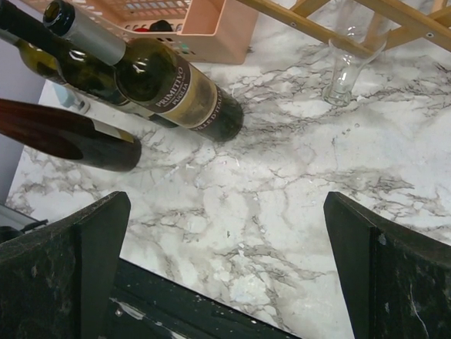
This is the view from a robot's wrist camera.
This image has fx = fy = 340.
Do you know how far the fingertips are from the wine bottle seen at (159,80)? About 9.4in
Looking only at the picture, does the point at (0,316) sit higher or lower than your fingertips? Lower
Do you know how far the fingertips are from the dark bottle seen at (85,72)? About 13.1in
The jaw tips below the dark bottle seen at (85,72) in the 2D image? Yes
